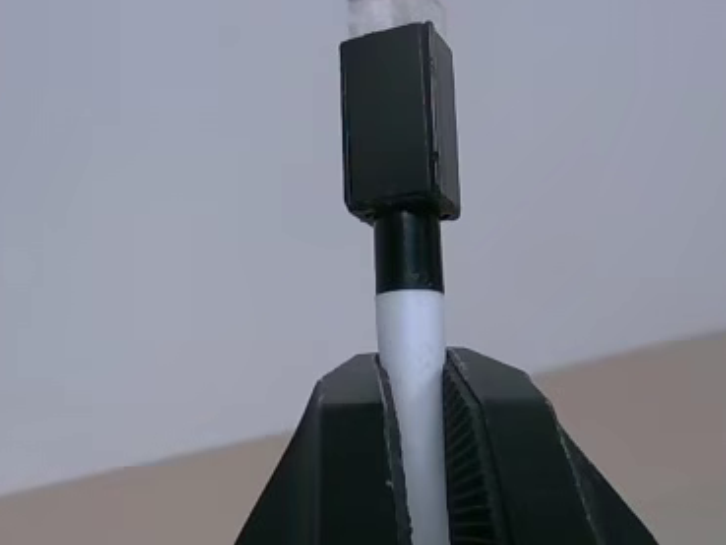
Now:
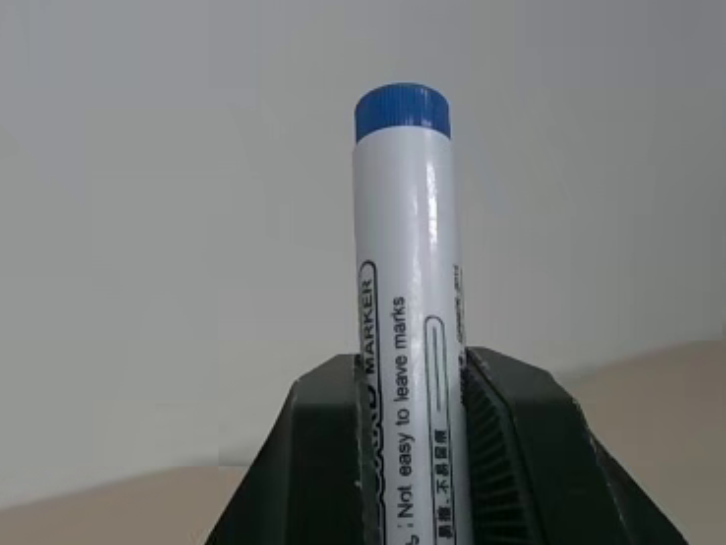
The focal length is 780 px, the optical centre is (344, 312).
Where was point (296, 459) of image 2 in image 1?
on the gripper
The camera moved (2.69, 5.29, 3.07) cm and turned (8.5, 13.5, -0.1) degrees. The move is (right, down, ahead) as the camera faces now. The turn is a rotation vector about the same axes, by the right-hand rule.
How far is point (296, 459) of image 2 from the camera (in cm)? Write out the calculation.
Same point in image 1: it moves with the camera, so can't triangulate
Estimated depth ≈ 6.9 cm
